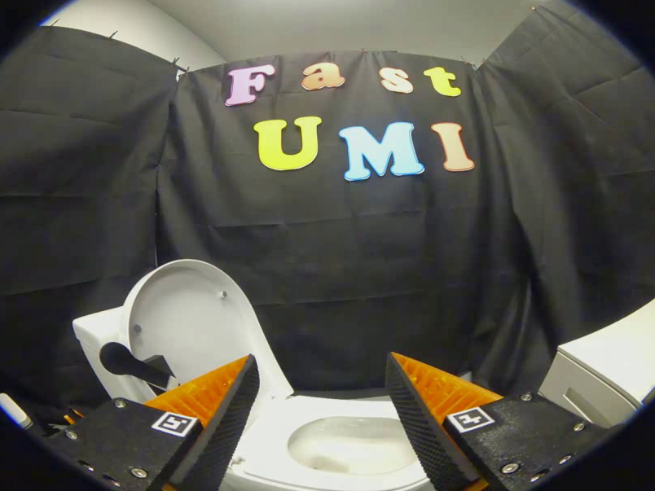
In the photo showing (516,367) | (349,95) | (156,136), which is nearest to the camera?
(516,367)

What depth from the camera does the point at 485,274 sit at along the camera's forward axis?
116.3 centimetres

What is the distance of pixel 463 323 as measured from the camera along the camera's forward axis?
117.4cm

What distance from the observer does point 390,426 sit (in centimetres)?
42.7

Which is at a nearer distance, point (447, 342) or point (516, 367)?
point (516, 367)

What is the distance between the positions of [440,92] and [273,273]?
1.549 metres

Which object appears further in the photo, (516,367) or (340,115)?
(340,115)

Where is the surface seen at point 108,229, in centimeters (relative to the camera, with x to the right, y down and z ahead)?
(-90.5, -8.0, 83.2)

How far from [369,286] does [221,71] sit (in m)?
1.685

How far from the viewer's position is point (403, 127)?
4.084 ft

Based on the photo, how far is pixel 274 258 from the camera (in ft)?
3.904

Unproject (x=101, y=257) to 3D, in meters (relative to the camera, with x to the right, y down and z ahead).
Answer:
(-0.903, 0.053, 0.783)

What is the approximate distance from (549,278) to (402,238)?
27.61 inches

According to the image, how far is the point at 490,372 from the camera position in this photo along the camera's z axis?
0.966 m

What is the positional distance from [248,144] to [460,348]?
162.9 centimetres

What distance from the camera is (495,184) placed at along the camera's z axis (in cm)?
114.1

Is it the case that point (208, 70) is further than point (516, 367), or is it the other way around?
point (208, 70)

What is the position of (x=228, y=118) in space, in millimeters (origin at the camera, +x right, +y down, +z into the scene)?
(-525, -778, 1204)

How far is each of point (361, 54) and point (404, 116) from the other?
25.99 inches

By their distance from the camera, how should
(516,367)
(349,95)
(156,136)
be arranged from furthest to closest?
(349,95) → (156,136) → (516,367)

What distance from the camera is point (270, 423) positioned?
432 millimetres

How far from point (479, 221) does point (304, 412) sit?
1200 millimetres

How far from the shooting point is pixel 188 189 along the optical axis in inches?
44.64
